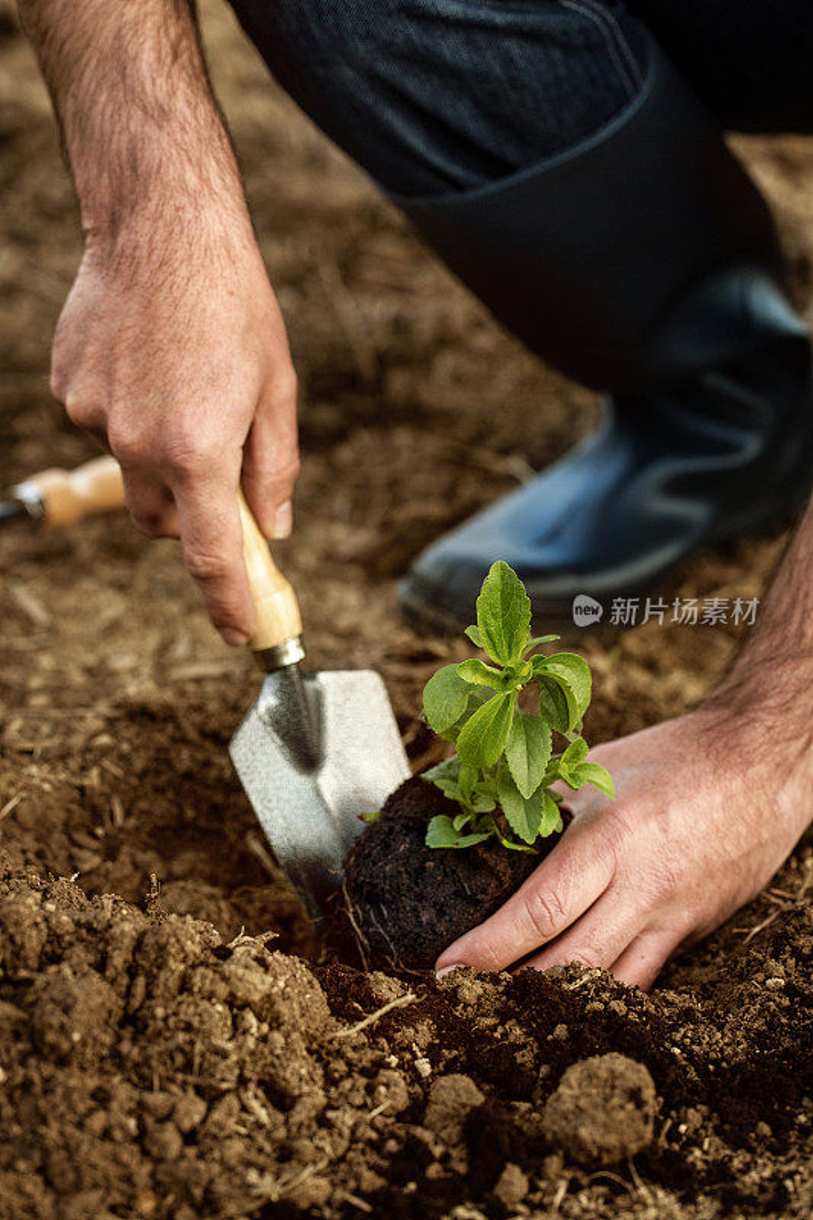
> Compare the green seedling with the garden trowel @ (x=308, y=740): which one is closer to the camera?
The green seedling
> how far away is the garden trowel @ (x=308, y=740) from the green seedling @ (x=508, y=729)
Roughly 15.1 centimetres
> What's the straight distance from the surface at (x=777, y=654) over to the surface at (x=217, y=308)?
Roughly 29.4 centimetres
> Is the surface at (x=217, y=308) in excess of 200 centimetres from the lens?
Nope
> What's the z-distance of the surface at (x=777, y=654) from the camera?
Roughly 79.8 centimetres
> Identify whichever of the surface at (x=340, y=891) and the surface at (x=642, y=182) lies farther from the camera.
The surface at (x=642, y=182)
